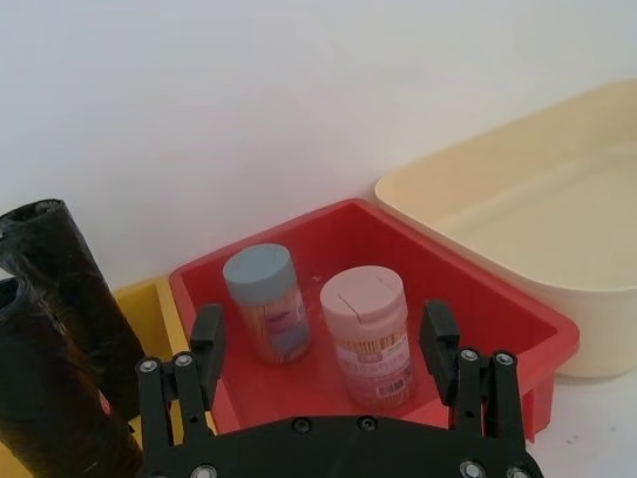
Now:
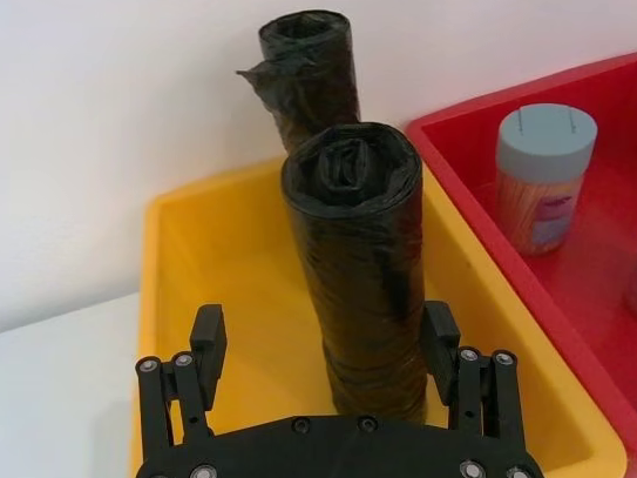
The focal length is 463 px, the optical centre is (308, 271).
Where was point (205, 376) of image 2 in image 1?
on the gripper
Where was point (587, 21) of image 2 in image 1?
[296, 184]
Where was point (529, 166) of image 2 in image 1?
[245, 292]
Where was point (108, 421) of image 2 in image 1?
out of view
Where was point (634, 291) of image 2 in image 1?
[345, 380]
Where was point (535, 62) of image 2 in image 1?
[268, 215]
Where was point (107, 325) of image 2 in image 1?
out of view
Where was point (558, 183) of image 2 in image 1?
[271, 303]
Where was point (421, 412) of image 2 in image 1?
out of view
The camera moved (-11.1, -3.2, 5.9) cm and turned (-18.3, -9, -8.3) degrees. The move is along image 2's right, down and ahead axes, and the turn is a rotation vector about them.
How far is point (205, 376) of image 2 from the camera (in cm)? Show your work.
Match in image 1: it moves with the camera, so can't triangulate
Depth by eye ≈ 14.8 cm
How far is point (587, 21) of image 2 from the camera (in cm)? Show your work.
Match in image 1: (296, 184)
Lens distortion: small
With the camera's turn undone = (296, 184) rotated by (18.3, 9, 8.3) degrees = (399, 18)
Parallax in x = 399 - 587 = -188 px
Pixels from centre = 399 - 308 = 91 px
Depth = (focal length · move right - pixels from centre · move ahead) / parallax = (463 · (-11.1) - 91 · 5.9) / (-188) = (-5139.3 - 536.9) / (-188) = -5676.2 / (-188) = 30.2 cm
